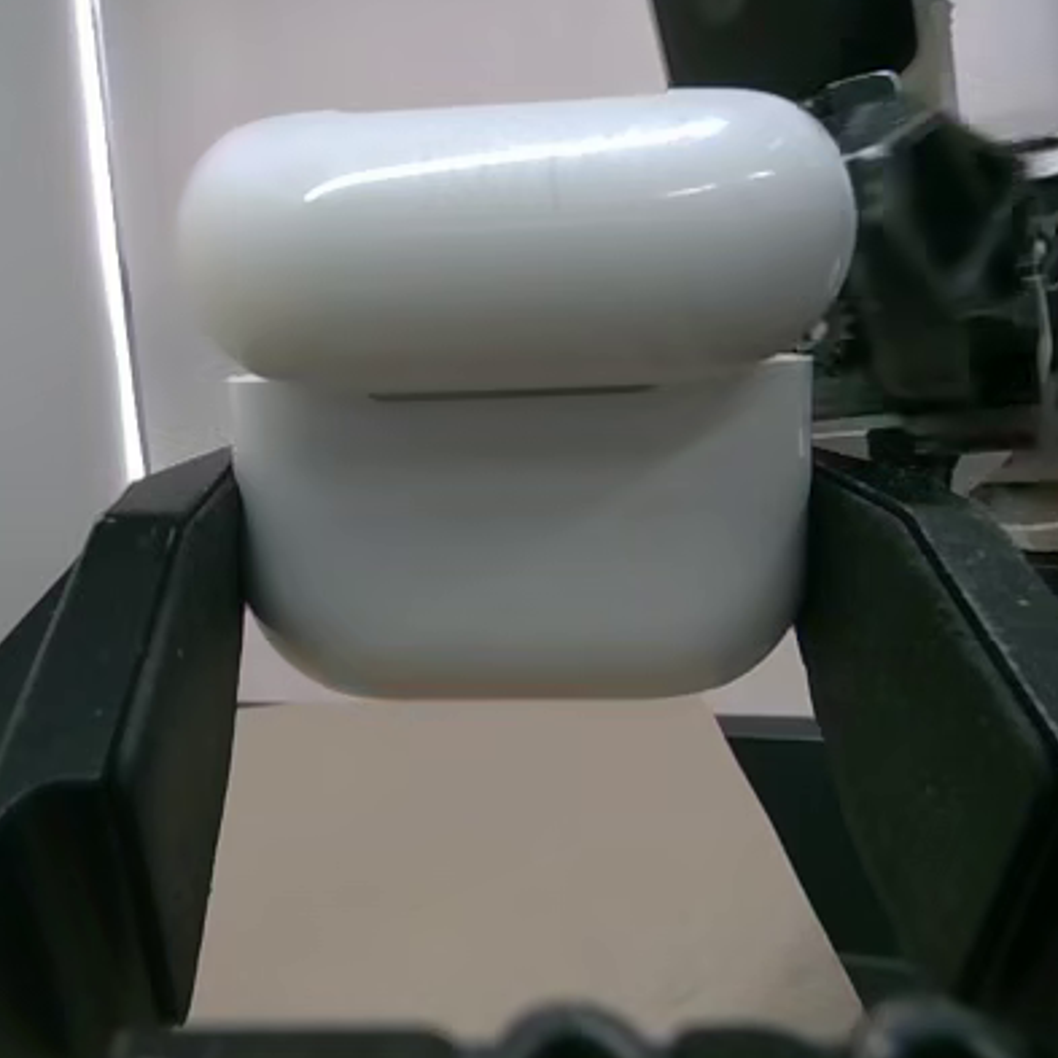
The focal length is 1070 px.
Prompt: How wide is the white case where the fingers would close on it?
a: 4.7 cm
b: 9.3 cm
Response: a

